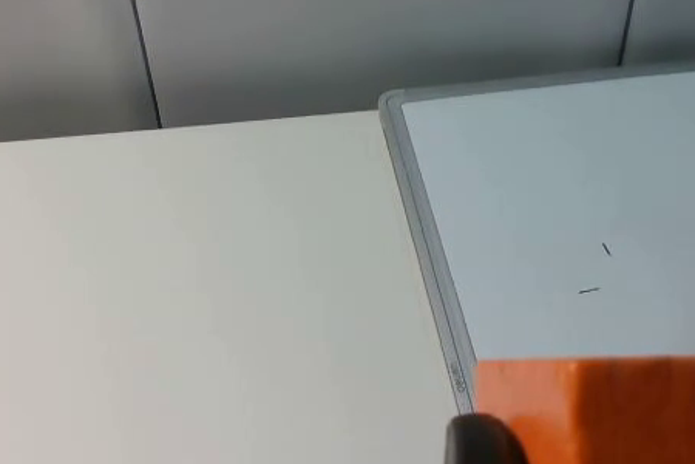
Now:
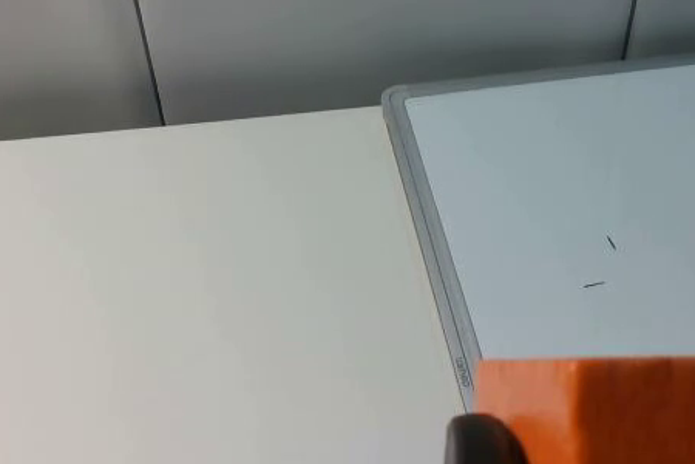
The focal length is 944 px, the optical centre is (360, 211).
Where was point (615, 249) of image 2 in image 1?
[610, 256]
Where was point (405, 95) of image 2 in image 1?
[402, 99]
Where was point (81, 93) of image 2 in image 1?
[78, 95]
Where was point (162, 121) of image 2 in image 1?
[159, 123]
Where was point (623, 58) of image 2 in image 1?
[619, 64]
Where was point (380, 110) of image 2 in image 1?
[377, 114]
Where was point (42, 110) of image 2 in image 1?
[39, 112]
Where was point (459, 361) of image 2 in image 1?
[454, 365]
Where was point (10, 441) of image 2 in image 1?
[4, 443]
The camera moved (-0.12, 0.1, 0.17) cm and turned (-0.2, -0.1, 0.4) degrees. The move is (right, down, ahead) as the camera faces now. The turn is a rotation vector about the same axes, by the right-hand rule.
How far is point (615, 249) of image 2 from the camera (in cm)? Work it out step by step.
In image 1: (610, 256)
Lens distortion: small
Corrected for the turn = (610, 256) rotated by (0.2, 0.1, -0.4) degrees = (612, 251)
Disparity in x = 612 - 615 = -3 px, too small to triangulate
Estimated depth ≈ 63.1 cm
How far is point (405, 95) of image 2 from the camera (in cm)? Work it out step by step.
In image 1: (402, 99)
Lens distortion: small
Corrected for the turn = (402, 99) rotated by (0.2, 0.1, -0.4) degrees = (403, 95)
Disparity in x = 403 - 405 = -2 px, too small to triangulate
Estimated depth ≈ 77.5 cm
